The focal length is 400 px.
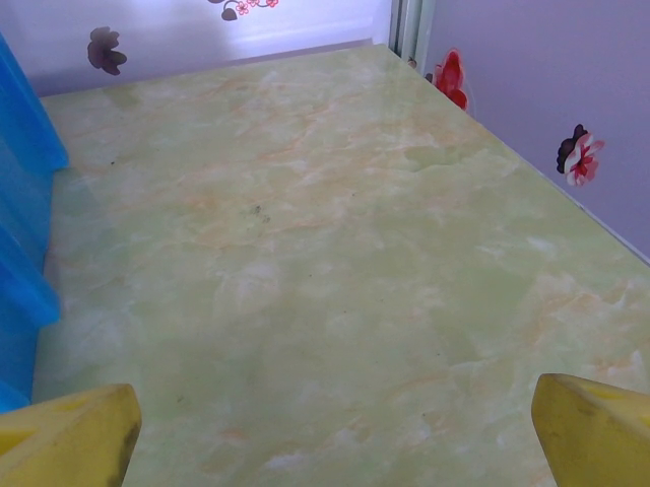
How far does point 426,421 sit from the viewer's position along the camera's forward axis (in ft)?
0.515

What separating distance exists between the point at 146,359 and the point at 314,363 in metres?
0.076

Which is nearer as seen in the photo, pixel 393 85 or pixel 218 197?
pixel 218 197

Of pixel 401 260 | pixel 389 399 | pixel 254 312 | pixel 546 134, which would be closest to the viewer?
pixel 389 399

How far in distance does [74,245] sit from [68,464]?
0.189 metres

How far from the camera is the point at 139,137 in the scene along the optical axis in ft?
0.997

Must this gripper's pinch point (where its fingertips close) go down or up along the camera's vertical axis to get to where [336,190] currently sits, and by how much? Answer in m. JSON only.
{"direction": "up", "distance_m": 0.071}

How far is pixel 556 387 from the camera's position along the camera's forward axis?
0.277 feet

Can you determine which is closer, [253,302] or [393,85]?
[253,302]

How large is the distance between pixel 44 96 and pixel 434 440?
0.437 meters

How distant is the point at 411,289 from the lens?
202 mm

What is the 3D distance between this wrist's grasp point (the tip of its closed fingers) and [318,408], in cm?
7.5

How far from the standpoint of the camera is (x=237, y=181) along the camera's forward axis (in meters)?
0.265

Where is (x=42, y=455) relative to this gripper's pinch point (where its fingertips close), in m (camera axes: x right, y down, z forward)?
(-0.049, -0.001, -0.028)

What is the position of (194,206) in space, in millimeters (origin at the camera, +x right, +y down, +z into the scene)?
(-84, -24, 248)

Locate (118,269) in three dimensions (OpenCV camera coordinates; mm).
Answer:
(-114, 14, 213)

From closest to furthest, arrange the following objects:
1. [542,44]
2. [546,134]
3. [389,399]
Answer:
[389,399] → [542,44] → [546,134]

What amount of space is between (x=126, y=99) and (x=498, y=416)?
36.9 cm

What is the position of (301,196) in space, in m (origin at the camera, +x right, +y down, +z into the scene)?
(-0.017, -0.031, 0.253)

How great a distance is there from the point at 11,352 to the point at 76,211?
0.114 m

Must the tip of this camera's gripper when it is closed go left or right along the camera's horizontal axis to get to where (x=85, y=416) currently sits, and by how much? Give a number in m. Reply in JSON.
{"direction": "left", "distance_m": 0.049}

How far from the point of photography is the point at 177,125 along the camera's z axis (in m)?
0.316

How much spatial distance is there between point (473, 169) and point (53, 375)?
0.869 ft

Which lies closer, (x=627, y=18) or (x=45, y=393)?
(x=45, y=393)

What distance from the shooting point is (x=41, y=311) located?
0.180m

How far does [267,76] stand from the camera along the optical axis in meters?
0.374

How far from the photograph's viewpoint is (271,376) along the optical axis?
6.72 inches
